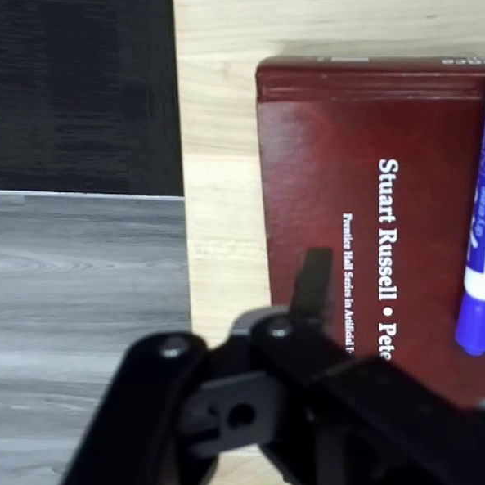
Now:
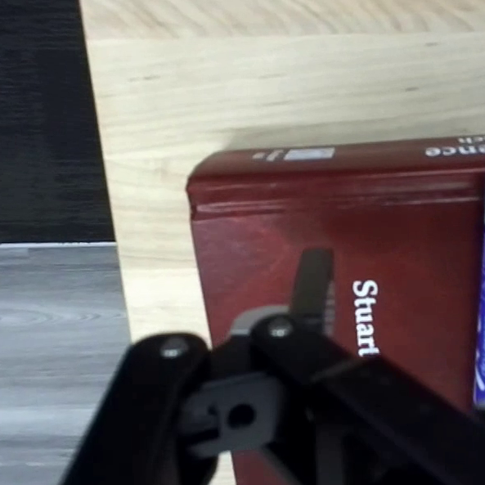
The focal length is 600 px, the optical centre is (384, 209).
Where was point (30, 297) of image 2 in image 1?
[24, 243]
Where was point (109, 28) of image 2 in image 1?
out of view
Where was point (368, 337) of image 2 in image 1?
[387, 206]
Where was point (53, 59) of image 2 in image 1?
[59, 11]
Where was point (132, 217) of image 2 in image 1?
[196, 109]
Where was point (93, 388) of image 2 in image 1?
[81, 337]
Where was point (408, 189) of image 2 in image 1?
[428, 87]
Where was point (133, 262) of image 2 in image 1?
[194, 148]
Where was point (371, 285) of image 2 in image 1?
[393, 163]
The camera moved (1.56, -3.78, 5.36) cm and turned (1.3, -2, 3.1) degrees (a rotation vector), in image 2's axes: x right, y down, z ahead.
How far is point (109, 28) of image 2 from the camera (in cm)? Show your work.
Match in image 1: out of view, so can't triangulate
Depth ≈ 20.4 cm
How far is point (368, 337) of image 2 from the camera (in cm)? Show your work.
Match in image 1: (387, 206)
Lens distortion: small
Without the rotation = (387, 206) rotated by (-1.3, 2, -3.1) degrees = (408, 219)
Shift in y = 219 − 337 = -118 px
Pixels from centre = 219 − 209 = 10 px
Depth = (focal length × move down − pixels from centre × move ahead) / shift = (600 × (-3.78) − 10 × 5.36) / (-118) = (-2268 − 53.6) / (-118) = -2321.6 / (-118) = 19.7 cm
